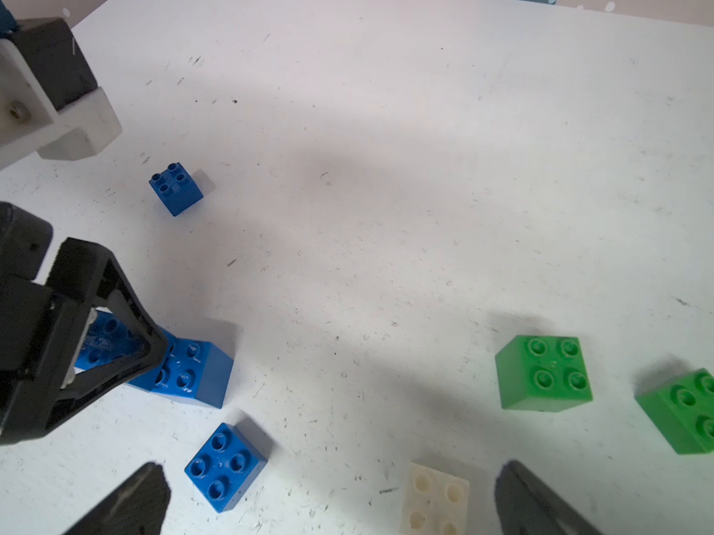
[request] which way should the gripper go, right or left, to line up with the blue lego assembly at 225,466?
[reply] left
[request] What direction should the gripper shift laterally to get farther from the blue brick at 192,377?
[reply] right
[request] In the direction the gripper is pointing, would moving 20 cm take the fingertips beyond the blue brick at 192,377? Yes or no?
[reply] yes
